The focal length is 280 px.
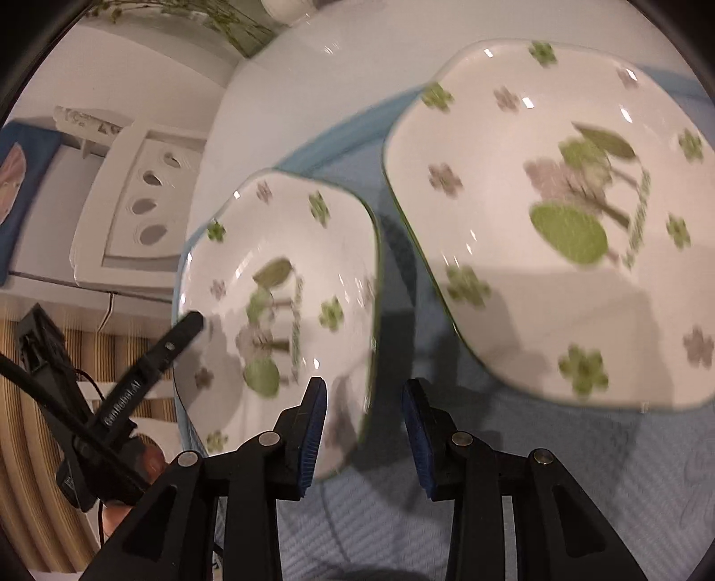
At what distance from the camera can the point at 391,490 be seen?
0.119m

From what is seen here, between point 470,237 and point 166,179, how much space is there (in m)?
0.517

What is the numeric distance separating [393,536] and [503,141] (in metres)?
0.213

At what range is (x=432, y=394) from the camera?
116mm

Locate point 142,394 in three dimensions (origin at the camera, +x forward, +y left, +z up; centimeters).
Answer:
(11.4, 12.2, -4.4)

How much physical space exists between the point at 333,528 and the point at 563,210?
0.685 feet

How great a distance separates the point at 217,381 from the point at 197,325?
45 millimetres

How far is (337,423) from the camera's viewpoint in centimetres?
12.0

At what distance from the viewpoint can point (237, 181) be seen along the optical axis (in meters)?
0.246

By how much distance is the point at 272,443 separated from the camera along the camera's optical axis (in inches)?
2.88

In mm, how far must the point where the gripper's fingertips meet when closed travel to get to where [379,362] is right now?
17

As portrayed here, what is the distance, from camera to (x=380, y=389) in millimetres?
129

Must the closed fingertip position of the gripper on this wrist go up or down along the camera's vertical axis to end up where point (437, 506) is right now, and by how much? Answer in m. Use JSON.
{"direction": "down", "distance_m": 0.055}

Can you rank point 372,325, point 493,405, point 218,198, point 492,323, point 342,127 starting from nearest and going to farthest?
point 492,323 → point 493,405 → point 372,325 → point 342,127 → point 218,198

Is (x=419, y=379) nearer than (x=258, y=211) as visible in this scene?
Yes

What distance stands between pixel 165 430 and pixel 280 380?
308mm

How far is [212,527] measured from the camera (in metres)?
0.052

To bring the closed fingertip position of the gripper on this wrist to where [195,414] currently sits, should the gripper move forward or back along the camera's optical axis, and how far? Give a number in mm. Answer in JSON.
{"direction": "forward", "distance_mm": 23}

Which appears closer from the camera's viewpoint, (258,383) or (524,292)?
(524,292)

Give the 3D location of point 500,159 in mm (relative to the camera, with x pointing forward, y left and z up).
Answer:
(103, -67, 75)

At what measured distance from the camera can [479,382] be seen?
0.106 metres

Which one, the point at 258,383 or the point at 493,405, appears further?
the point at 258,383

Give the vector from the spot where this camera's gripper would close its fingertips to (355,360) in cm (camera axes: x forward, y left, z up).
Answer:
(0.1, 0.3, 1.6)

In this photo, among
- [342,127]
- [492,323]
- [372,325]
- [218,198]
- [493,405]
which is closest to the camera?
[492,323]

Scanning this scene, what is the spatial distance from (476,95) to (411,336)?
13.1 centimetres

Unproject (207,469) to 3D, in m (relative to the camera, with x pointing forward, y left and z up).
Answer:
(0.064, 0.046, -0.046)

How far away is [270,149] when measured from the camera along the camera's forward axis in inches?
8.82
